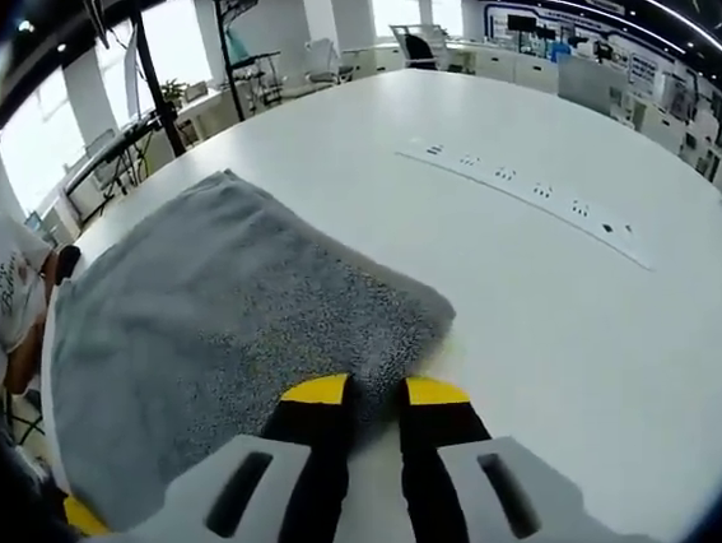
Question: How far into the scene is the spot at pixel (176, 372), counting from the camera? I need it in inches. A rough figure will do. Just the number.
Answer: 5

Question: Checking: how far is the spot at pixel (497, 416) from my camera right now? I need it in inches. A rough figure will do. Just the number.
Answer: 4

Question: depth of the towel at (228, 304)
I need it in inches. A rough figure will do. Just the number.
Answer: 6

